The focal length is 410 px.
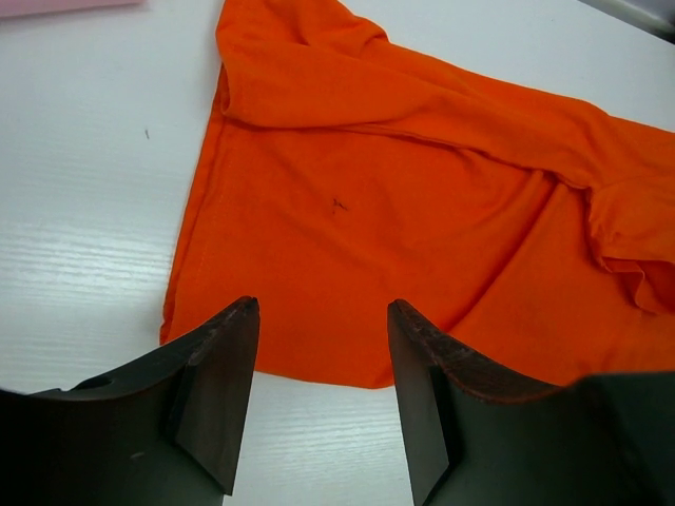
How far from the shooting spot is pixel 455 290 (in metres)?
0.346

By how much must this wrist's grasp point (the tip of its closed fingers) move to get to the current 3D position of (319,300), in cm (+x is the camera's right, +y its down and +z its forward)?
(-1.0, 1.5, 15.7)

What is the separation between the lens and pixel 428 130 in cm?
34.5

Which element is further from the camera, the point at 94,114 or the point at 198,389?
the point at 94,114

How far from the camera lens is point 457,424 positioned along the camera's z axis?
0.065 meters

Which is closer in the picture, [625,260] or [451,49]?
[451,49]

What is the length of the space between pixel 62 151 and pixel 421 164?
258 millimetres

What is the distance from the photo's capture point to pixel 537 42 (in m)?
0.418

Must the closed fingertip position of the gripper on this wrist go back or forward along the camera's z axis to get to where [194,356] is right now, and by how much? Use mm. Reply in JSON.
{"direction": "back", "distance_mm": 59}

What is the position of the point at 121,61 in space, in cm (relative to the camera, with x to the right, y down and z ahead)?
(-14.4, -13.0, 27.0)

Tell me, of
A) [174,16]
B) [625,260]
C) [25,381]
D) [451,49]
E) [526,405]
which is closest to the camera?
[526,405]

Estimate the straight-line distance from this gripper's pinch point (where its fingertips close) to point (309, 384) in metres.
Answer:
0.171

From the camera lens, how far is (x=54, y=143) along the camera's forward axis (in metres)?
0.252

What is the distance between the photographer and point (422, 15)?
365 mm

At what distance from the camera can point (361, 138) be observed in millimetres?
325

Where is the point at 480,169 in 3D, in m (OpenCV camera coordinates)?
(0.125, -0.081, 0.369)

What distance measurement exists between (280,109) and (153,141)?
0.088 metres

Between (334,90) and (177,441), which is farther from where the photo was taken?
(334,90)

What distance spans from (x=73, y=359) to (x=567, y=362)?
0.410m

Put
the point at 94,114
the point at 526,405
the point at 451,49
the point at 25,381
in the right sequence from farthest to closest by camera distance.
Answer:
the point at 451,49 > the point at 94,114 > the point at 25,381 > the point at 526,405

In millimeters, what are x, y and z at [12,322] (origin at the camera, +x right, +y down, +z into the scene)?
(-192, 37, 238)

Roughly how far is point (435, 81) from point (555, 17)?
195mm

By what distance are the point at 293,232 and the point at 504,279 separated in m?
0.194

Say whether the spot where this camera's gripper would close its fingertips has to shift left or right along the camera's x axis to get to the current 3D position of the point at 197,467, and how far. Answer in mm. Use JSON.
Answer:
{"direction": "left", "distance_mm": 24}

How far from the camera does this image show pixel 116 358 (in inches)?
10.12

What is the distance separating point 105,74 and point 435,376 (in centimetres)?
29.0

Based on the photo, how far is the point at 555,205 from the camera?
15.51 inches
